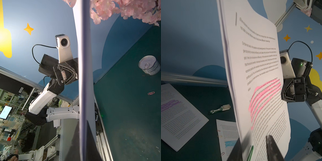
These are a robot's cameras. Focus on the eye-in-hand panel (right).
sideways and up-down gripper shift to the green paperclip at 250,152 (cm): left by 0.5, down by 1.8
